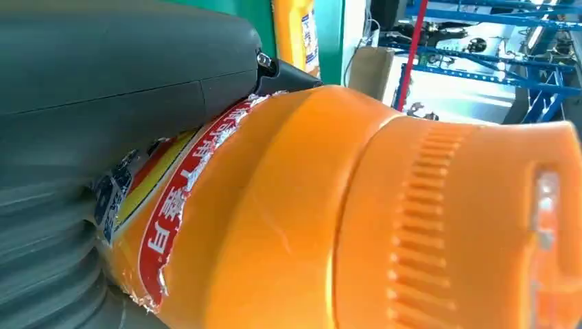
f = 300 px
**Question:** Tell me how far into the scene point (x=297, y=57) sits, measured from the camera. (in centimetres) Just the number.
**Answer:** 47

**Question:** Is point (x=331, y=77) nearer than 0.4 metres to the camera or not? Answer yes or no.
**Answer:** No

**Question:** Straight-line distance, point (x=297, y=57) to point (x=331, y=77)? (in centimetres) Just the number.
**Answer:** 42

